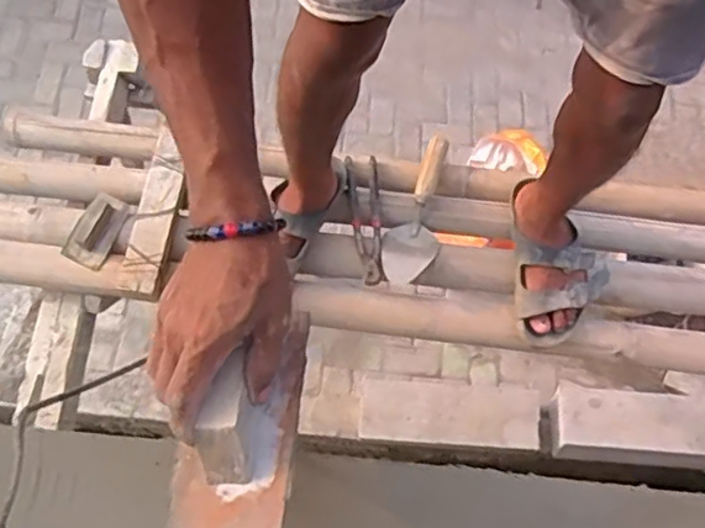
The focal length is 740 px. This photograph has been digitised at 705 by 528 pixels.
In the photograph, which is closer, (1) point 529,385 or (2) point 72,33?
(1) point 529,385

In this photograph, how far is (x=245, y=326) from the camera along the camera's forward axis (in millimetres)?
447

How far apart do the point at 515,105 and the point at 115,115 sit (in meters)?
1.902

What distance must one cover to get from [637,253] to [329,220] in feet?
1.588

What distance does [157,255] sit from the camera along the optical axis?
1079 millimetres

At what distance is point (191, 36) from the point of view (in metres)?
0.428

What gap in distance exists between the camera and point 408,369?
8.703 ft

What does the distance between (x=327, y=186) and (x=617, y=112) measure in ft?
1.630

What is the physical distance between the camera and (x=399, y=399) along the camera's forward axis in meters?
2.336

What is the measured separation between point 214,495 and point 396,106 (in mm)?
2465

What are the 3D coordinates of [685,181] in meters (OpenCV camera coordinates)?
(1.223, -0.301, 2.715)

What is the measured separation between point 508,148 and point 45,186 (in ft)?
5.299

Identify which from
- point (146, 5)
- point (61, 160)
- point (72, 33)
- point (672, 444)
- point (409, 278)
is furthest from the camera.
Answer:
point (72, 33)

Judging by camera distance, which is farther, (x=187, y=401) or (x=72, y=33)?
(x=72, y=33)

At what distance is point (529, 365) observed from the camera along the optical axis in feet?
8.216

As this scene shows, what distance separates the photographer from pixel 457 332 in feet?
3.628

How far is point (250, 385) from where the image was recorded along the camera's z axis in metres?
0.473

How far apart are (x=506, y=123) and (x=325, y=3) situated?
232.4 cm

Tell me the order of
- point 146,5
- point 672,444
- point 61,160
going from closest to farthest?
point 146,5, point 61,160, point 672,444

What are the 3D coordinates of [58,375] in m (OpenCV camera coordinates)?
(-0.444, 0.169, 1.118)

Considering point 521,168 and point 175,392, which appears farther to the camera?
point 521,168

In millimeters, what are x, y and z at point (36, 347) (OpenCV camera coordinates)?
(-482, 127, 1129)

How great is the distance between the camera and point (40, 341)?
1.134 metres
